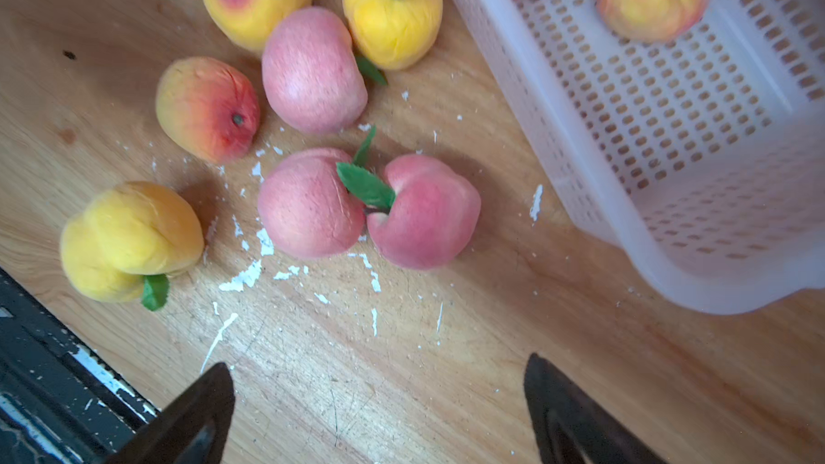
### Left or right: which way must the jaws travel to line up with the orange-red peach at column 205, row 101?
Left.

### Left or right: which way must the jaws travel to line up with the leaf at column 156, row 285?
Left.

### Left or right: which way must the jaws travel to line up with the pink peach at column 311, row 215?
Left.

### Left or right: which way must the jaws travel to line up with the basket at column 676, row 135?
Right.

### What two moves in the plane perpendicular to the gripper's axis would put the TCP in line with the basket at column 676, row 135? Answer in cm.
Right by 23.8 cm, up by 2.3 cm.

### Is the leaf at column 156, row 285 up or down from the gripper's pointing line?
Down.

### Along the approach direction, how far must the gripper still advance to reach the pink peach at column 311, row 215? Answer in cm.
Approx. 10.2 cm.

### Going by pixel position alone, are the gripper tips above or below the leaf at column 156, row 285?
Below.

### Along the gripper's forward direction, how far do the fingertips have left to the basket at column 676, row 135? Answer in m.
Approx. 0.183 m.

